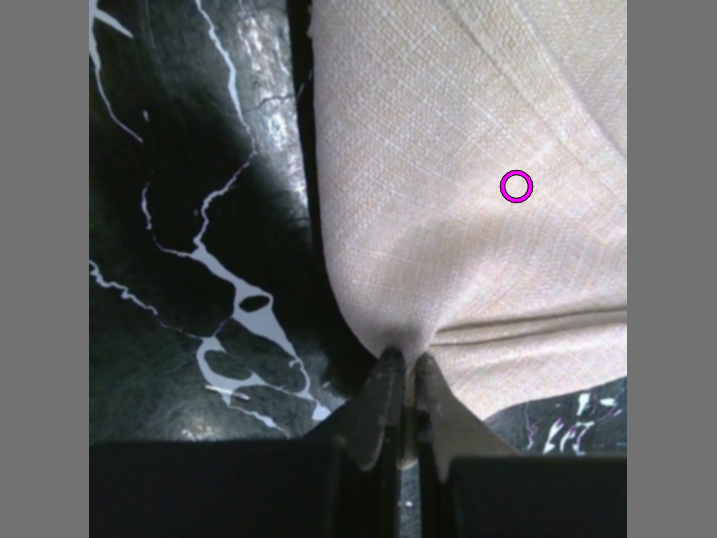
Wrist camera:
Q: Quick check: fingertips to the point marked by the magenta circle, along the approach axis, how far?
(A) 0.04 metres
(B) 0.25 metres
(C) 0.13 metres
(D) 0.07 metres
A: A
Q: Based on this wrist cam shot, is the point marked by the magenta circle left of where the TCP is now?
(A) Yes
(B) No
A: B
